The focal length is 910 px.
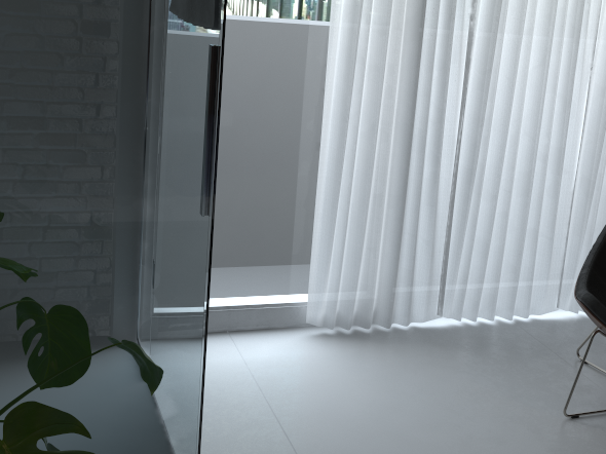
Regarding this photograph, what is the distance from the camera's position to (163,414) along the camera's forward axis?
8.07ft

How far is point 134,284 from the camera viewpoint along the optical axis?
91.7 inches

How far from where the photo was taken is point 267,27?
138 inches

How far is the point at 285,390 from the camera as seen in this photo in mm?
3300

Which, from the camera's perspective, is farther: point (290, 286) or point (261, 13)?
point (290, 286)

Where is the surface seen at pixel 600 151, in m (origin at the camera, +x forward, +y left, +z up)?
(3.94, -1.32, 0.33)

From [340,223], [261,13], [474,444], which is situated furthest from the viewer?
[340,223]

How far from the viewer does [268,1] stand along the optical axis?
3.48 metres

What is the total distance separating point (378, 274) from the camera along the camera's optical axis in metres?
3.87

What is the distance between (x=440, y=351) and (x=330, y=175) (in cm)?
85

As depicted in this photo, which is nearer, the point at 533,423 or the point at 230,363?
the point at 533,423

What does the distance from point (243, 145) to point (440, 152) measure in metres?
0.80

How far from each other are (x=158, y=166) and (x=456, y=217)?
1.91 m

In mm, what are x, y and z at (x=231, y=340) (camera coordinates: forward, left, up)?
(3694, 282, -451)

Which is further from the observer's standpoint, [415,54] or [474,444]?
[415,54]

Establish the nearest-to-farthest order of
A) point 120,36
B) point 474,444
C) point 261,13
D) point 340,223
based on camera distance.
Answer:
point 120,36, point 474,444, point 261,13, point 340,223

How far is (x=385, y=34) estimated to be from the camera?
3.49m

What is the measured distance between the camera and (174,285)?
2.36 m

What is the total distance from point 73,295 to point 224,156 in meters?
1.42

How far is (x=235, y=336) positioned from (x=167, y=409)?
4.21ft

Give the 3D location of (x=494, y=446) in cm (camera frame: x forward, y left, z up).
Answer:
(300, -63, -72)

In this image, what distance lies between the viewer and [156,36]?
85.2 inches

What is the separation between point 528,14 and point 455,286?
3.95ft
